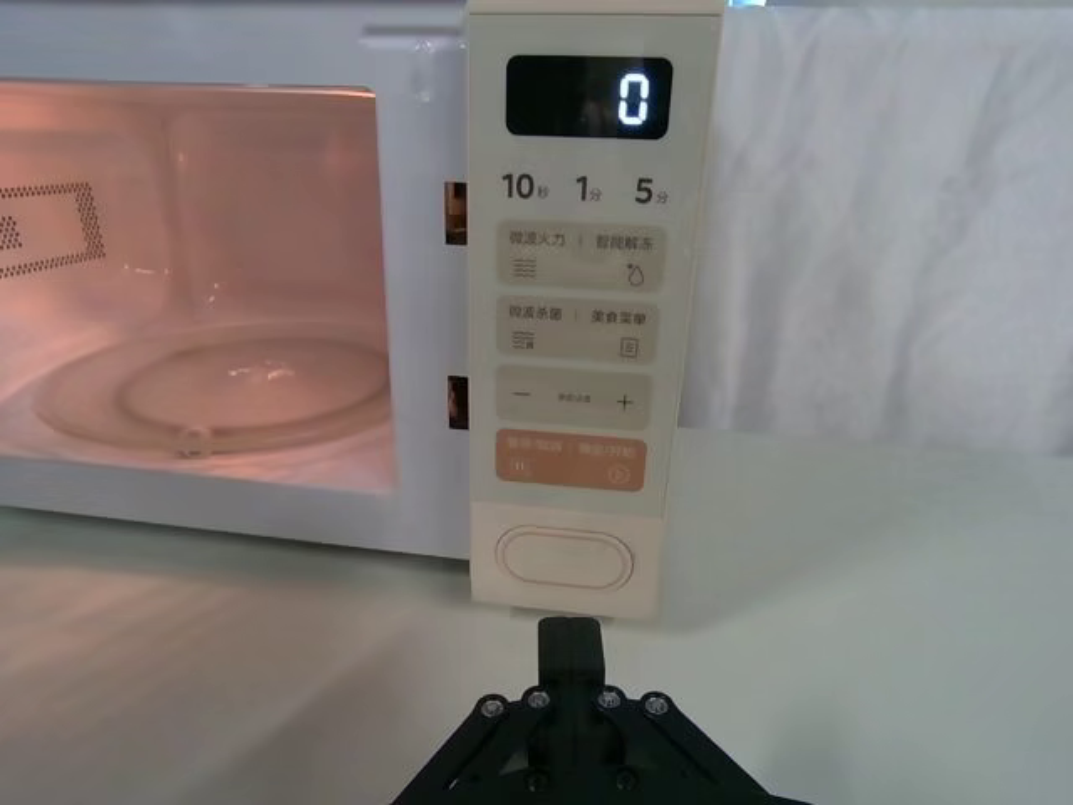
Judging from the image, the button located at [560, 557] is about 2.3in long.
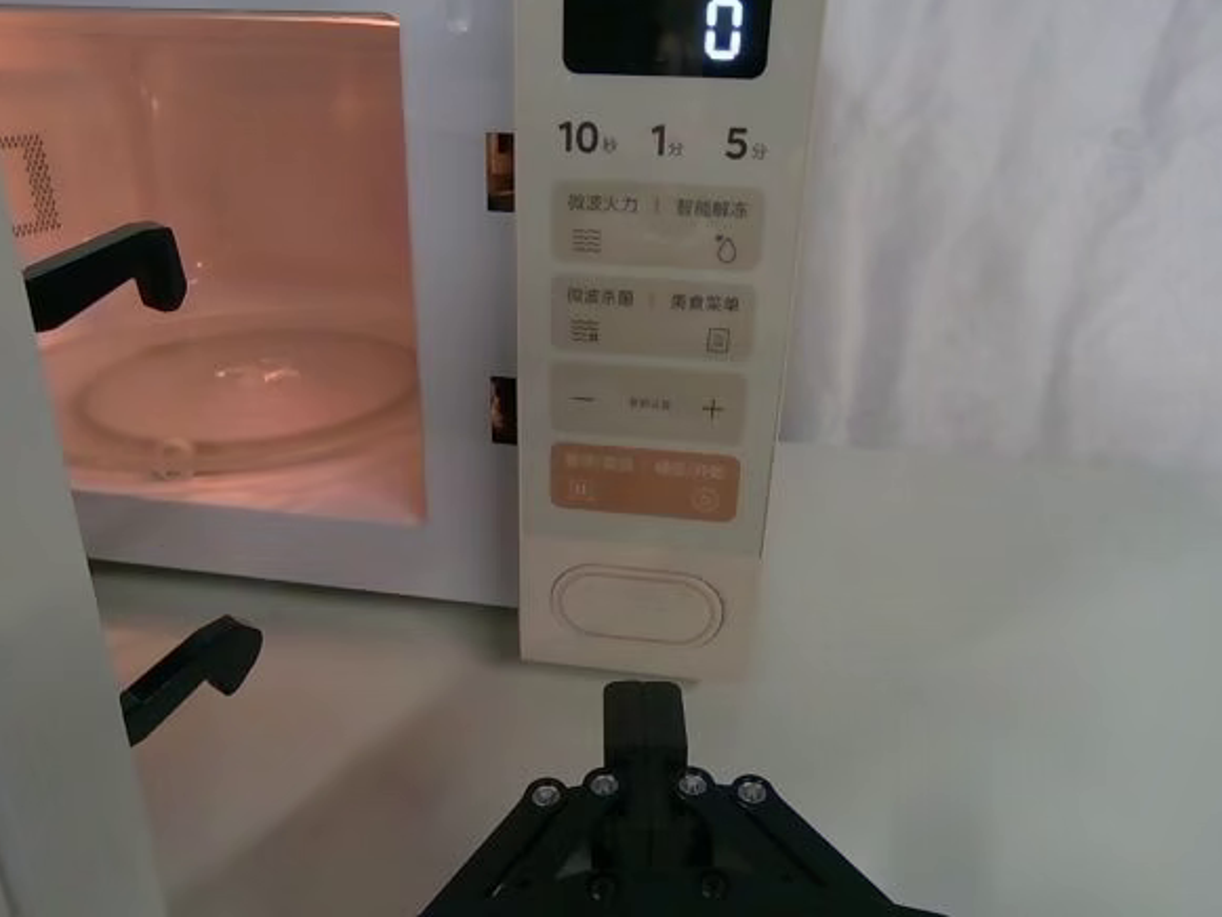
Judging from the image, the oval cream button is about 2.2in long.
